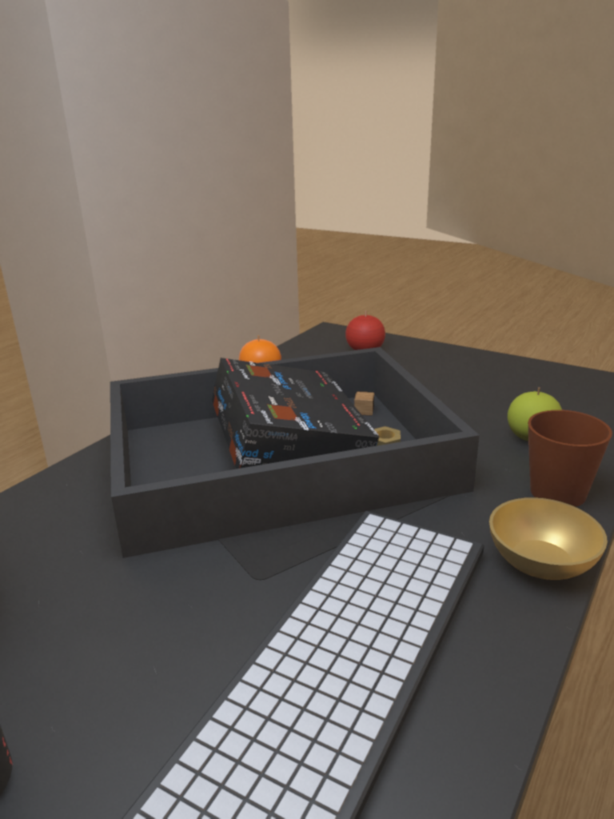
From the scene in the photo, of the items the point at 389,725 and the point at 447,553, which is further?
the point at 447,553

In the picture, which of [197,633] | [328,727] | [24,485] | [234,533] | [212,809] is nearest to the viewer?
[212,809]

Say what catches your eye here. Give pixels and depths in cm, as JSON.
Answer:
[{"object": "box", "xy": [285, 413], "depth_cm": 73.8}, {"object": "cube", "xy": [364, 403], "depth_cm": 92.2}]

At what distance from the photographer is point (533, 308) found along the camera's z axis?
11.543 ft

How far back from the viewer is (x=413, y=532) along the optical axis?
655 mm

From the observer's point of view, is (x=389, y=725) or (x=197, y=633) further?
(x=197, y=633)

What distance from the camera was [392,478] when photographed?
0.71 meters

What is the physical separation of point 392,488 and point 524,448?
229 mm

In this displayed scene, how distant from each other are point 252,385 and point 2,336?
296.4 cm

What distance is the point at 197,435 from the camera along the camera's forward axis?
2.917 ft

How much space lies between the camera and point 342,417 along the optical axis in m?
0.77

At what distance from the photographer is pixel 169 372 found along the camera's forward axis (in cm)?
176.3

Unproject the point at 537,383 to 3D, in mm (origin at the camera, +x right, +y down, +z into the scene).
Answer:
(369, -42, 1025)

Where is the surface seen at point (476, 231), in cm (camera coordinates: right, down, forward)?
(133.5, -140.4, 505.1)

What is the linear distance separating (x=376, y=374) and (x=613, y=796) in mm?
820

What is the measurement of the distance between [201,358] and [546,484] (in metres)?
1.31

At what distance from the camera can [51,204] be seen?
146.0 centimetres

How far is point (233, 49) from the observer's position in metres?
1.70
